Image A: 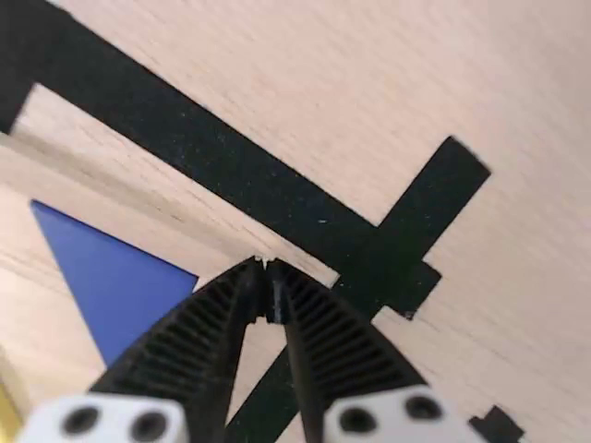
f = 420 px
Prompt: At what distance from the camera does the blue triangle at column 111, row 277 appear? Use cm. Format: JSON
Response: {"answer_cm": 12.3}

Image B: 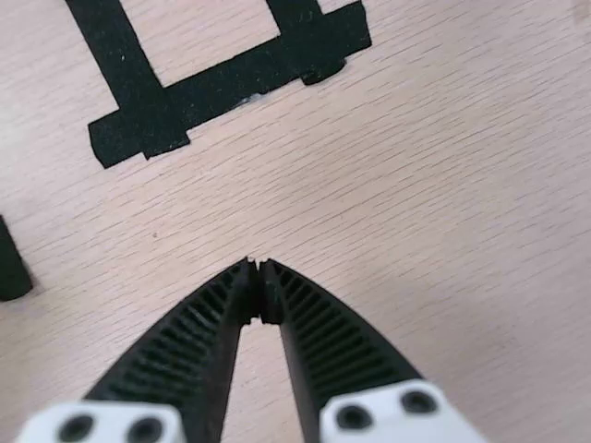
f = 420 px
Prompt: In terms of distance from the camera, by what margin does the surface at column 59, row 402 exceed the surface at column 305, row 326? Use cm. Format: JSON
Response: {"answer_cm": 6.3}

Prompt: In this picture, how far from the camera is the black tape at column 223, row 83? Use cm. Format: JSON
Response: {"answer_cm": 16.3}

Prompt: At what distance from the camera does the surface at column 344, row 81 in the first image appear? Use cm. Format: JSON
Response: {"answer_cm": 11.7}

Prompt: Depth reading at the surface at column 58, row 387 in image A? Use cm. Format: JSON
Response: {"answer_cm": 13.0}

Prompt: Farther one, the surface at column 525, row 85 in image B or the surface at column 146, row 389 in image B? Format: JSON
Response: {"answer": "surface at column 525, row 85 in image B"}

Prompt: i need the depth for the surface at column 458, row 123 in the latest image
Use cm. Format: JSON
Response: {"answer_cm": 16.7}

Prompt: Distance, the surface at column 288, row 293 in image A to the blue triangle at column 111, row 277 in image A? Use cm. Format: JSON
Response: {"answer_cm": 5.3}

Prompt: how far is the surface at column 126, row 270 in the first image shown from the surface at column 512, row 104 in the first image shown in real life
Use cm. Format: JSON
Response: {"answer_cm": 12.2}

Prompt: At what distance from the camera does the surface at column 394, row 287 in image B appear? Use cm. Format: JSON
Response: {"answer_cm": 16.8}

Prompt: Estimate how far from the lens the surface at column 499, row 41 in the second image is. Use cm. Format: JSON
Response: {"answer_cm": 16.7}

